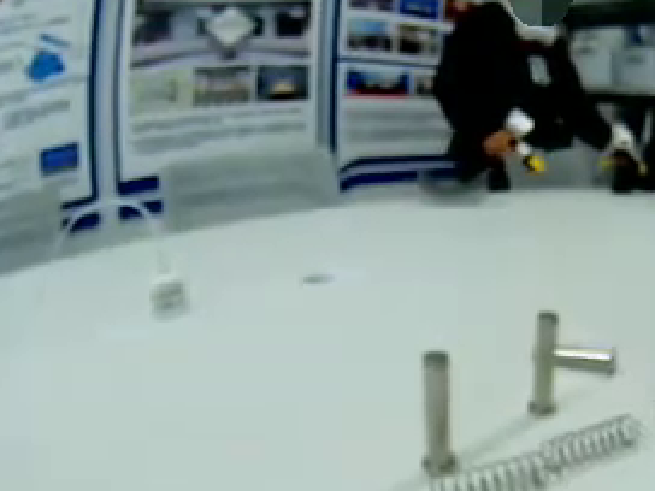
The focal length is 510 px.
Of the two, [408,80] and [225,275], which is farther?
[408,80]

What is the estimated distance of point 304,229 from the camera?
3.065 feet

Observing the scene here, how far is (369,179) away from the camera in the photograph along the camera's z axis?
264.1 cm

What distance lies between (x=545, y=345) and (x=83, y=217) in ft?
7.05

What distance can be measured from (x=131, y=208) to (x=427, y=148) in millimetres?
1578

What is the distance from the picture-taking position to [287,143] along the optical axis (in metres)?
2.41

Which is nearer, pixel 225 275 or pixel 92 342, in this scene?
pixel 92 342

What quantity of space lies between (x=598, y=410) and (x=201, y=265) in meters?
0.58

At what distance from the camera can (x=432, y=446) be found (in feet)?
0.71

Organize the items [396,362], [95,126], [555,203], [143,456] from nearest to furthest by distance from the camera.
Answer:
1. [143,456]
2. [396,362]
3. [555,203]
4. [95,126]

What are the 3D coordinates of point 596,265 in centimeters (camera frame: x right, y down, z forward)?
(32.4, 1.9, 55.9)

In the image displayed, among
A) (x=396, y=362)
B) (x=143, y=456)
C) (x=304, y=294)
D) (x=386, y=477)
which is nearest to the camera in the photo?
(x=386, y=477)

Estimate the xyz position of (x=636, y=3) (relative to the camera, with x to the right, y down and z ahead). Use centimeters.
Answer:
(148.5, -139.2, 215.3)

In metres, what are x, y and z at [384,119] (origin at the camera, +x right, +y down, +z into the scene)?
(0.264, -0.659, 2.612)

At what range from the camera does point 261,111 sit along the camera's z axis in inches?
91.39

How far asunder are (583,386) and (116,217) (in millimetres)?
2136

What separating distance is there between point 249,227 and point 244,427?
760 millimetres

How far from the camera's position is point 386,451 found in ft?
0.79

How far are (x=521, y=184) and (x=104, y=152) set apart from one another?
1672 millimetres

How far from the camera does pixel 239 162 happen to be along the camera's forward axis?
1179mm

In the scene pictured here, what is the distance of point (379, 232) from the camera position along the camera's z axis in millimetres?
853

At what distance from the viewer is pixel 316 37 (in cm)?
236.0

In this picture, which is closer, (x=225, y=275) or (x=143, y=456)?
(x=143, y=456)
